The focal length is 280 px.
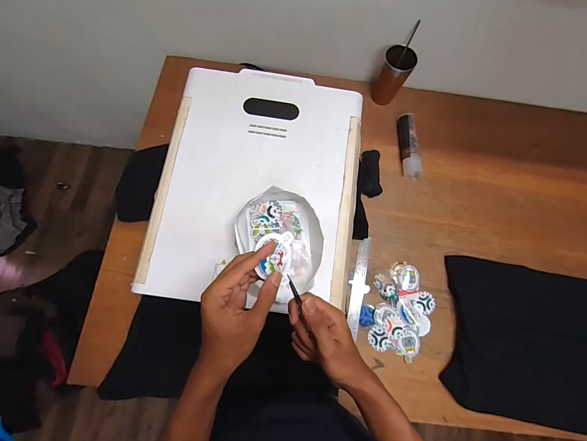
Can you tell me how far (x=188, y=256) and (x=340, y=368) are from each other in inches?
13.72

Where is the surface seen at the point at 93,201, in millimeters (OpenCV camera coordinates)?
(-1136, -110, 1605)

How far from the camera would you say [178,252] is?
21.46 inches

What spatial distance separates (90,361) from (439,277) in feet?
2.758

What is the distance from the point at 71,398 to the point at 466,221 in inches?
66.92

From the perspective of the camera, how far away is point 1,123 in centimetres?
165.1

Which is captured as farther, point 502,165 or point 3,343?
point 502,165

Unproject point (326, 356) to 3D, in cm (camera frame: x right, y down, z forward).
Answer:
(3.9, 16.0, 33.4)

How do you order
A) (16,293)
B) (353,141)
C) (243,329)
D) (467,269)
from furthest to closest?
(467,269) → (16,293) → (353,141) → (243,329)

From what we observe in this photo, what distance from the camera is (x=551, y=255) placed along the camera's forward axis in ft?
2.506

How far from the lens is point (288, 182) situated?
592 millimetres

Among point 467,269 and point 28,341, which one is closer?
point 28,341

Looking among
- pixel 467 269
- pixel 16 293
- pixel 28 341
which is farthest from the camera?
pixel 467 269

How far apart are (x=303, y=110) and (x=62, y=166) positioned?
5.373 ft

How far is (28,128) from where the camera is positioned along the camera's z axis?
1656mm

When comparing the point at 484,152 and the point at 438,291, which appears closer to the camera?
the point at 438,291

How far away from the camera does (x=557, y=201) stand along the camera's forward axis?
0.842 metres

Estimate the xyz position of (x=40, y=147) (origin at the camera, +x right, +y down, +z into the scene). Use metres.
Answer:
(-1.495, -0.434, 1.667)

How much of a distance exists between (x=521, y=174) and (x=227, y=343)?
0.980 meters

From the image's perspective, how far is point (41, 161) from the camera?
1.619m

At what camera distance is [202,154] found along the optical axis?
592 millimetres

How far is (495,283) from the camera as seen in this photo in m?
0.988

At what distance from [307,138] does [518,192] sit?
26.40 inches
